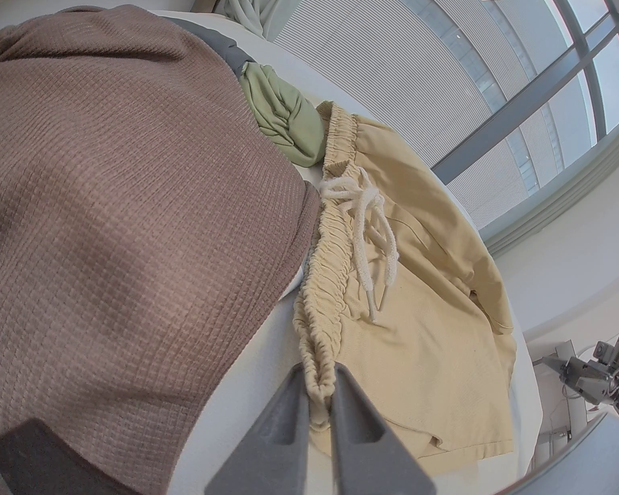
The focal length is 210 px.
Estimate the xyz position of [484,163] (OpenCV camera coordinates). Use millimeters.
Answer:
(1170, -579, 1076)

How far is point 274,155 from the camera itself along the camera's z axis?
0.117 metres

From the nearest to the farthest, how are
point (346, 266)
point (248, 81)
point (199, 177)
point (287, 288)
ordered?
point (199, 177) < point (287, 288) < point (346, 266) < point (248, 81)

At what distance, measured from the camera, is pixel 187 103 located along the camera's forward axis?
7.8 cm

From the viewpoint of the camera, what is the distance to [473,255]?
0.192 m

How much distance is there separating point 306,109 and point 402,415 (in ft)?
0.837

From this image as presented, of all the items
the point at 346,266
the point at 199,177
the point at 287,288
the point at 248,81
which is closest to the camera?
the point at 199,177

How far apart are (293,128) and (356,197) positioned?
0.302 ft

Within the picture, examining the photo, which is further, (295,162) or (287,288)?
(295,162)

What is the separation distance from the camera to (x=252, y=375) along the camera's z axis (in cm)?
7.4

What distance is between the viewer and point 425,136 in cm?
111.1

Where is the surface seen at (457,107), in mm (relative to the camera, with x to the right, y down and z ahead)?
(884, -858, 936)

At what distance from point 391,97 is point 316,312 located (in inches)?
51.47

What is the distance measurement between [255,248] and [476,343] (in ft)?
0.909

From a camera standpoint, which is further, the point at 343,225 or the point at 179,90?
the point at 343,225

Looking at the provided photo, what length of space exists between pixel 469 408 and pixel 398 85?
1333 millimetres

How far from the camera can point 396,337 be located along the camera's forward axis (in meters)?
0.131

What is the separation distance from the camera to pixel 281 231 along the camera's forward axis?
9.4 cm

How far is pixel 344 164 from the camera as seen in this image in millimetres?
169

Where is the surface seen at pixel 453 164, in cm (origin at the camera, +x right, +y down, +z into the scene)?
(94.1, -55.7, 114.1)

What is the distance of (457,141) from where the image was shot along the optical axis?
3.622 ft

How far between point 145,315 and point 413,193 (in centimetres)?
21.2

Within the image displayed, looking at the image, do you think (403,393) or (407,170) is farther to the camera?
(407,170)
